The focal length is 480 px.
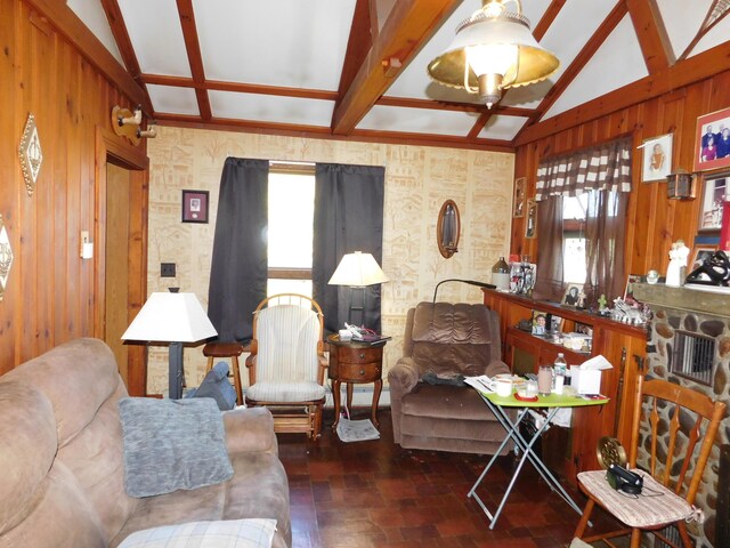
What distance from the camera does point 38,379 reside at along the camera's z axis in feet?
5.70

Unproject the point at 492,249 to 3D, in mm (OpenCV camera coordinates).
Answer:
(1263, -244, 4777)

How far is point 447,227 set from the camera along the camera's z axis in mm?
4656

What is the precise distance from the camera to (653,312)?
8.80 ft

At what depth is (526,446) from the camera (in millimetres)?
2812

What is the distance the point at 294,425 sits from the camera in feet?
12.1

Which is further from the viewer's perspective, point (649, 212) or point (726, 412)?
point (649, 212)

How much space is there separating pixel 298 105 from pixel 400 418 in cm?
267

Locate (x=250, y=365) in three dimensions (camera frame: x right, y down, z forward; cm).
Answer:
(-91, 73, 380)

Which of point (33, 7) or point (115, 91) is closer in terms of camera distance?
point (33, 7)

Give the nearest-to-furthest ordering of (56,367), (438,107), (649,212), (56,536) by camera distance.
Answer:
(56,536) < (56,367) < (649,212) < (438,107)

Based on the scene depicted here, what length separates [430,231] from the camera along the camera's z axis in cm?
464

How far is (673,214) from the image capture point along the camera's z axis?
9.39 ft

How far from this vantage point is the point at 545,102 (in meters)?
4.08

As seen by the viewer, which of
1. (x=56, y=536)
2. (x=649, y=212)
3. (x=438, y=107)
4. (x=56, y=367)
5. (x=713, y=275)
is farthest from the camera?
(x=438, y=107)

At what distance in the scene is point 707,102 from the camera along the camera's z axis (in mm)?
2656

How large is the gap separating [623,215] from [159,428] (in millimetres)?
3063

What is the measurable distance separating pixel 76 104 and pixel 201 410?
1.83 metres

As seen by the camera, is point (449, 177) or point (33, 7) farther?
point (449, 177)

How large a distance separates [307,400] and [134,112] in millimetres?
2542

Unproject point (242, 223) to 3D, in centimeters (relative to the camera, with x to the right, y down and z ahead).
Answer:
(-109, -45, 428)

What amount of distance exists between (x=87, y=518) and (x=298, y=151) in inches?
134

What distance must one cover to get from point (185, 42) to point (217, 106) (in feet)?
2.58
